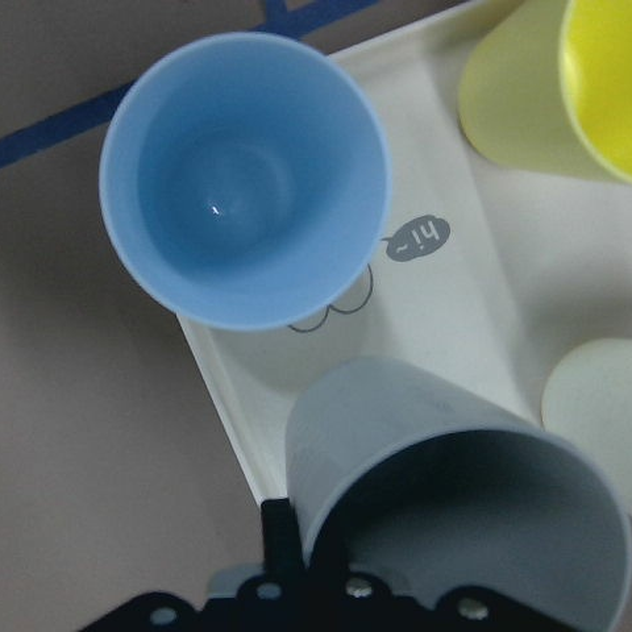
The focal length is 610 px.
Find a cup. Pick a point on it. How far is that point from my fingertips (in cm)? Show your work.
Where the fingertips would meet: at (295, 537), depth ≈ 16.0 cm
Cup: at (246, 171), depth ≈ 23.3 cm
Forward = object depth - fingertip depth = 23.3 - 16.0 = 7.3 cm
Right of the fingertips ≈ -1.3 cm
Down from the fingertips ≈ -11.3 cm
Straight-line distance = √(forward² + right² + down²) = √(7.3² + (-1.3)² + (-11.3)²) = 13.5 cm
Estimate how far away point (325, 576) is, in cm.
12.0
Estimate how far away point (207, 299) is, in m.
0.175
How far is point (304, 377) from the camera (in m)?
0.255
